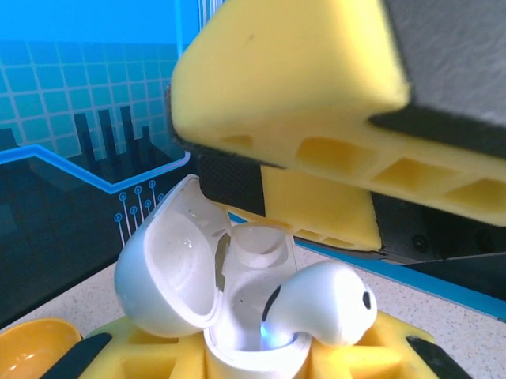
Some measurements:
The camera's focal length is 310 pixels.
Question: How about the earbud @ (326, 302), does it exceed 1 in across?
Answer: No

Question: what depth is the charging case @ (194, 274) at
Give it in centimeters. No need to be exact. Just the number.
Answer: 6

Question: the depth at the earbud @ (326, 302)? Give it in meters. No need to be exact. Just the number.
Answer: 0.05

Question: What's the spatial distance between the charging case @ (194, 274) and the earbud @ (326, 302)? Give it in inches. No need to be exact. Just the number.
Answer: 1

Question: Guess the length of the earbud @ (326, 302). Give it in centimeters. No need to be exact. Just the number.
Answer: 2

